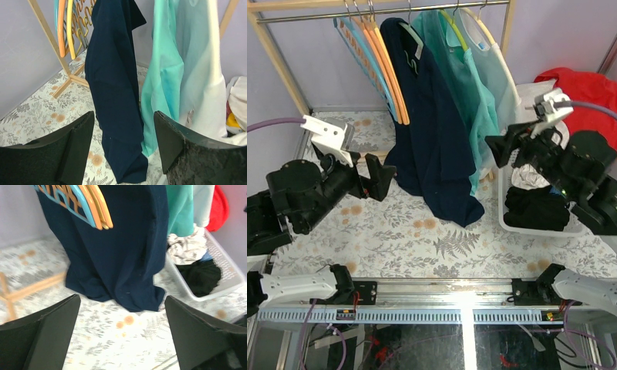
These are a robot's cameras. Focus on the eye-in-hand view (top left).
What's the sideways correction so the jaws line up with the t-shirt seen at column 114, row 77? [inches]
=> Best guess: 0.7 in to the left.
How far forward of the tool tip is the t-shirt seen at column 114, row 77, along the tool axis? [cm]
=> Roughly 11.2 cm ahead of the tips.
